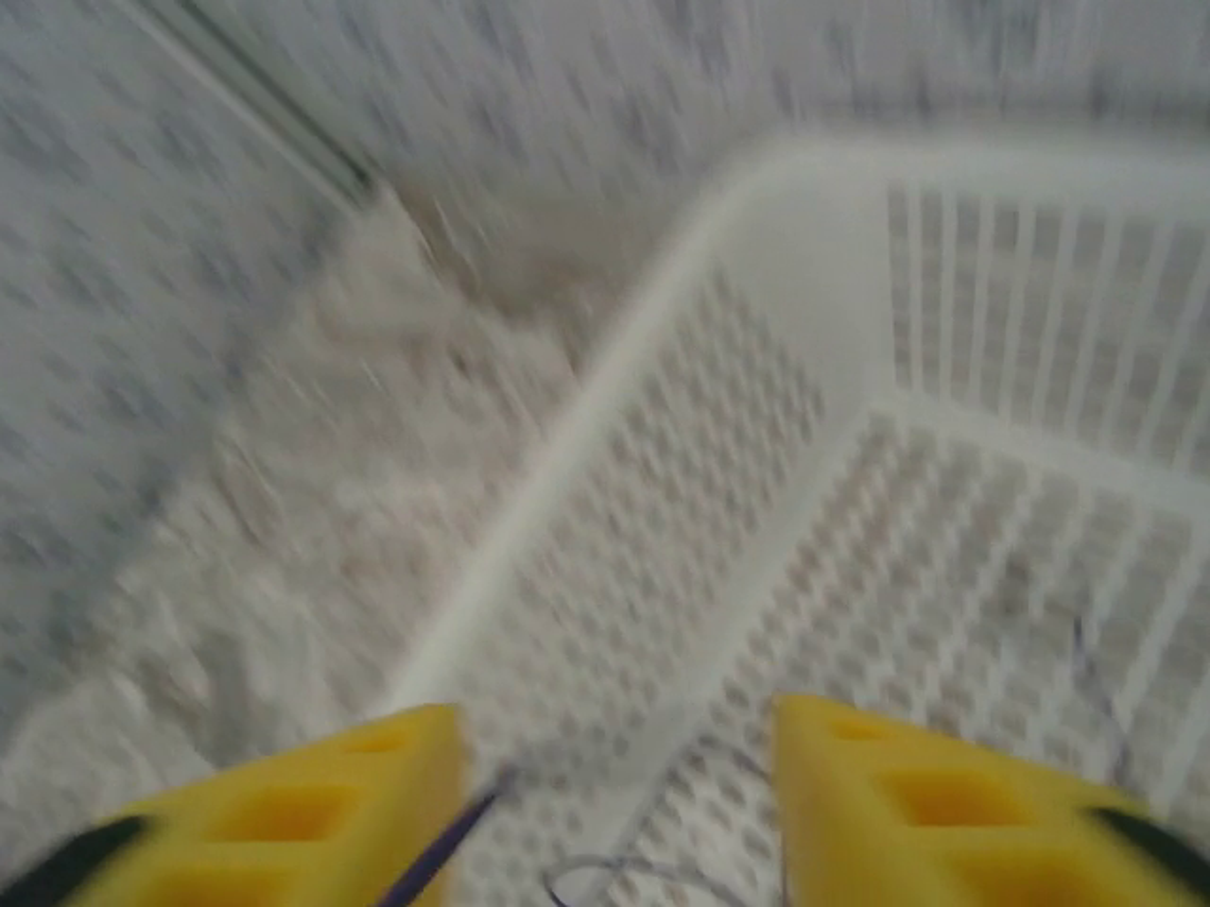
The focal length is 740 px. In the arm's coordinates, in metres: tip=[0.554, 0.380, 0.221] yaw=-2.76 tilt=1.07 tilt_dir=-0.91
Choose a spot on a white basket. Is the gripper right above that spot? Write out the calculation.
White basket: at (883, 439)
Spot straight below the gripper: (870, 835)
Gap right in the image: about 0.031 m
Gap up in the image: about 0.132 m
Image right, in the arm's axes = (cos(yaw), sin(yaw)) = (cos(-2.76), sin(-2.76)) = (-0.928, -0.372)
Image up, in the arm's axes = (-sin(yaw), cos(yaw)) = (0.372, -0.928)
Move = gap right * image right + gap up * image up = 0.031 * (-0.928, -0.372) + 0.132 * (0.372, -0.928) = (0.020, -0.134) m
New position = tip + move = (0.554, 0.380) + (0.020, -0.134) = (0.574, 0.246) m
Length of the move = sqrt(0.020^2 + (-0.134)^2) = 0.135 m
Lined up (within 0.02 m)? 0.135 >= 0.02, so no
